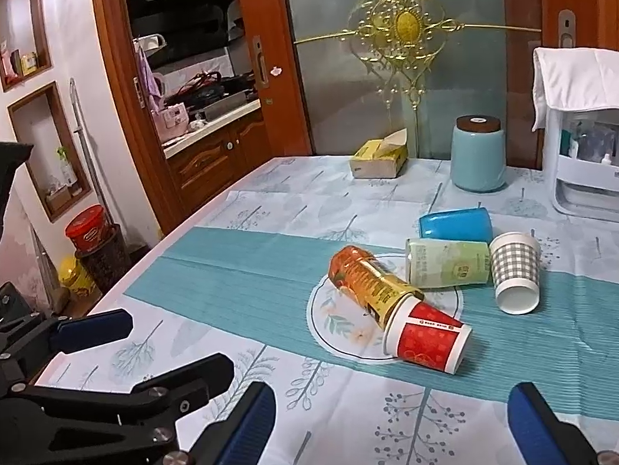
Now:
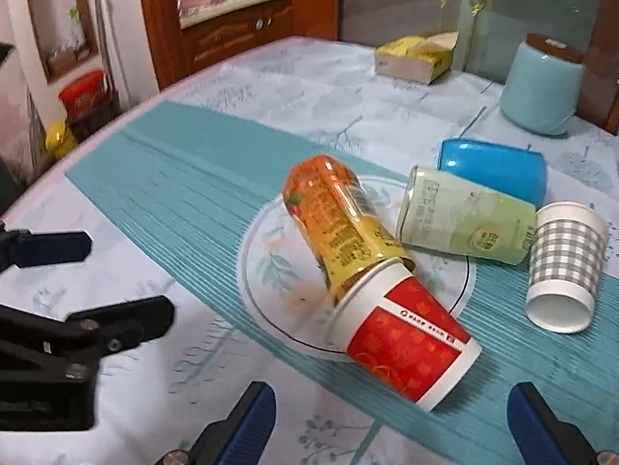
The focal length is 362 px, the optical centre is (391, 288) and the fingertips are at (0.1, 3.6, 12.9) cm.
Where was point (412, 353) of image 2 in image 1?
[433, 341]
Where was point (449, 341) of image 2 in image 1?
[450, 329]
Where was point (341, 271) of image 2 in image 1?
[383, 307]
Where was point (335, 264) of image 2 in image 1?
[379, 303]
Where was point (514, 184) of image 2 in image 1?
[471, 233]
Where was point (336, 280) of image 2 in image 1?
[382, 313]
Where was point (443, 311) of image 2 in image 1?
[443, 314]
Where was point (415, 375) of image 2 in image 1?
[438, 353]
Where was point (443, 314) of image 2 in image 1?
[444, 316]
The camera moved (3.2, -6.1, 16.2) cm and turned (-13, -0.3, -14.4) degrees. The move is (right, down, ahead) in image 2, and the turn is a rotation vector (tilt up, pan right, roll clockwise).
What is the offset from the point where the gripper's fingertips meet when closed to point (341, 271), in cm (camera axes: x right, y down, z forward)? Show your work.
Match in image 1: (383, 307)
Lens distortion: small
Without the rotation = (383, 307) rotated by (13, 0.3, 14.4) degrees = (391, 223)
Parallax in x = 391 - 341 = 50 px
Pixels from centre = 391 - 391 = 0 px
Depth = (focal length · move right - pixels from centre · move ahead) / parallax = (362 · 3.2 - 0 · 16.2) / 50 = (1158.4 - 0) / 50 = 1158.4 / 50 = 23.2 cm
Right of the camera = (x - centre x) · depth / focal length = (341 - 391) · 23.2 / 362 = -3.2 cm
Down from the camera = (y - centre y) · depth / focal length = (271 - 288) · 23.2 / 362 = -1.1 cm
From the fingertips = (right, down, depth) - fingertips = (-3.2, -1.1, 23.2) - (0.1, 3.6, 12.9) = (-3.3, -4.7, 10.3) cm
If I closed now, would that point be between the fingertips? no
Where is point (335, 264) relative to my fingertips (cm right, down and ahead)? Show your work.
Match in image 1: (379, 303)
Lens distortion: small
Without the rotation = (379, 303) rotated by (13, 0.3, 14.4) degrees = (388, 218)
Parallax in x = 388 - 335 = 53 px
Pixels from centre = 388 - 391 = -3 px
Depth = (focal length · move right - pixels from centre · move ahead) / parallax = (362 · 3.2 - (-3) · 16.2) / 53 = (1158.4 - (-48.6)) / 53 = 1207 / 53 = 22.8 cm
Right of the camera = (x - centre x) · depth / focal length = (335 - 391) · 22.8 / 362 = -3.5 cm
Down from the camera = (y - centre y) · depth / focal length = (264 - 288) · 22.8 / 362 = -1.5 cm
From the fingertips = (right, down, depth) - fingertips = (-3.5, -1.5, 22.8) - (0.1, 3.6, 12.9) = (-3.6, -5.1, 9.9) cm
If I closed now, would that point be between the fingertips? no
